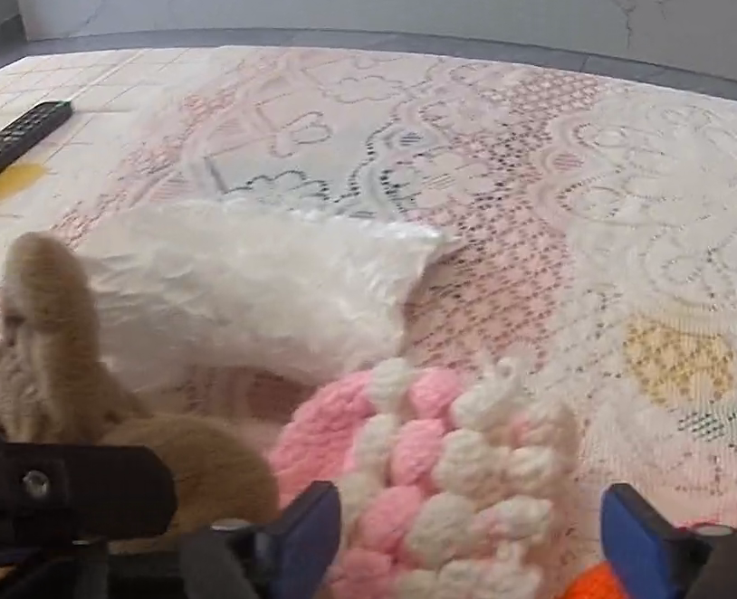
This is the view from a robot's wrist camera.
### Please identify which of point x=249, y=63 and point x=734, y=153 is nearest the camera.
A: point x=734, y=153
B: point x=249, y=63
A: point x=734, y=153

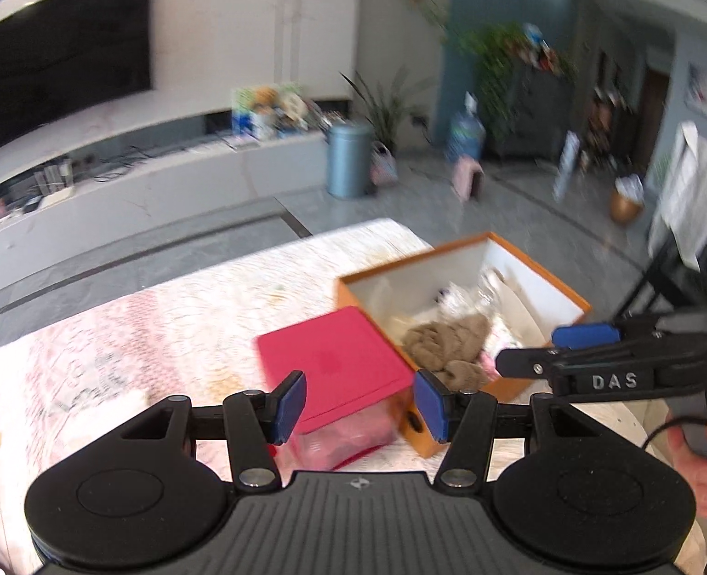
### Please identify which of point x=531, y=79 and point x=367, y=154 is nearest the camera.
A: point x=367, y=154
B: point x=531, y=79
A: point x=367, y=154

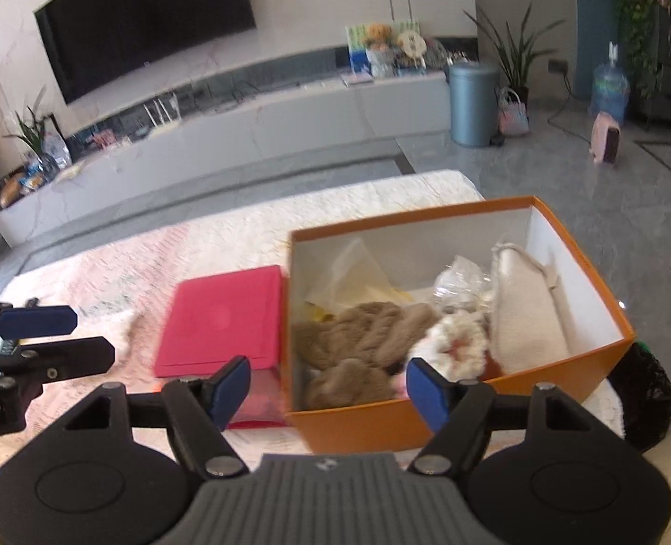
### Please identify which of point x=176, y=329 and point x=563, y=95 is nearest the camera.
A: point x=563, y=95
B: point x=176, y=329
B: point x=176, y=329

